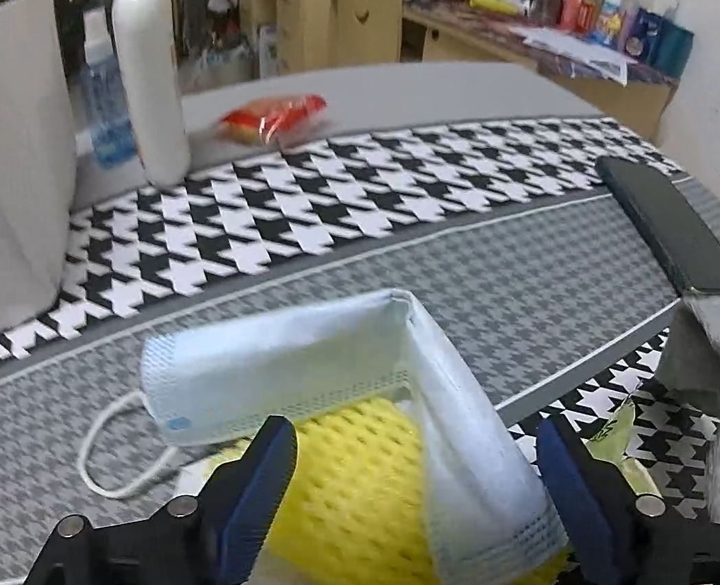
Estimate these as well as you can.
The checked table runner @ (412, 188) is at a depth of 11 in.
The actual distance between the dark phone @ (672, 223) and the pump bottle @ (147, 65) is close to 14 in.
From the look of it, the surface at (159, 78) is 8 in from the camera.
The depth at the surface at (229, 360) is 5 in.
The distance between the camera and the pump bottle @ (147, 65) comes out to 8 in.
In this image, the depth of the dark phone @ (672, 223) is roughly 10 in.
The face mask @ (344, 381) is at a depth of 5 in.
